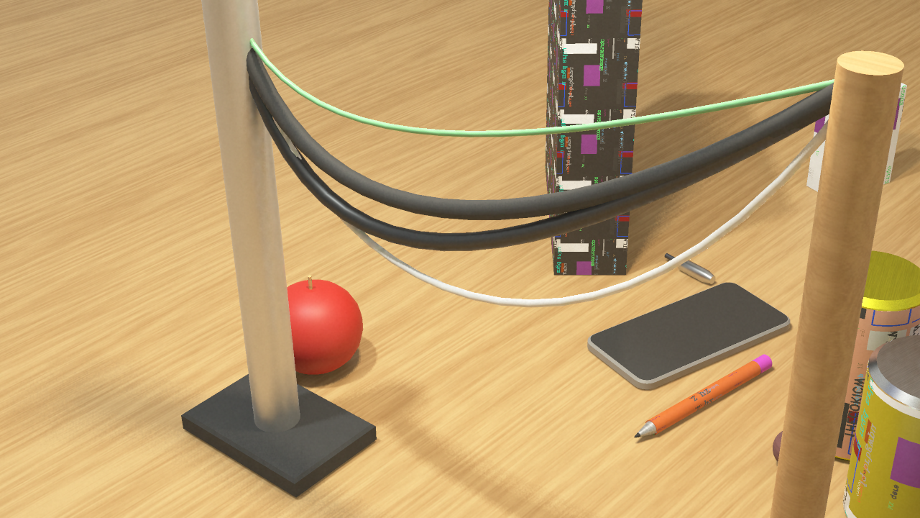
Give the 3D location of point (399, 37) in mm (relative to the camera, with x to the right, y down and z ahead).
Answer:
(-71, -257, 1454)

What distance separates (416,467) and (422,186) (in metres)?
0.387

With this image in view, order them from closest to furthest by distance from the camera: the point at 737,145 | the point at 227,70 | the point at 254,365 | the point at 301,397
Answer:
the point at 737,145
the point at 227,70
the point at 254,365
the point at 301,397

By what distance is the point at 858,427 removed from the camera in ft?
2.369

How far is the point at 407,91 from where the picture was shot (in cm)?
132.0

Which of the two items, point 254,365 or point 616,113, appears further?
point 616,113

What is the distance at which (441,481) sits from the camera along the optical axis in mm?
787

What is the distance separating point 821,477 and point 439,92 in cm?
84.3

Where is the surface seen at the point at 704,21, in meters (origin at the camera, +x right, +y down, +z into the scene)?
(0.290, -0.282, 1.485)

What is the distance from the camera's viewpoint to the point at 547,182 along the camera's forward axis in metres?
1.115

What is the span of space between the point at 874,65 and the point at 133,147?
0.896 meters

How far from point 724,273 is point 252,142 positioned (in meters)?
0.444

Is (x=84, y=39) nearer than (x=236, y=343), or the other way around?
(x=236, y=343)

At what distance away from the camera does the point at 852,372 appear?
760 millimetres

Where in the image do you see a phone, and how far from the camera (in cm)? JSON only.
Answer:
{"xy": [687, 334], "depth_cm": 90.8}

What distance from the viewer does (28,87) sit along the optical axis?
1.345 m

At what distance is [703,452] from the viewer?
0.808 meters

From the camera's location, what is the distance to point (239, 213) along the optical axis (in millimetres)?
727
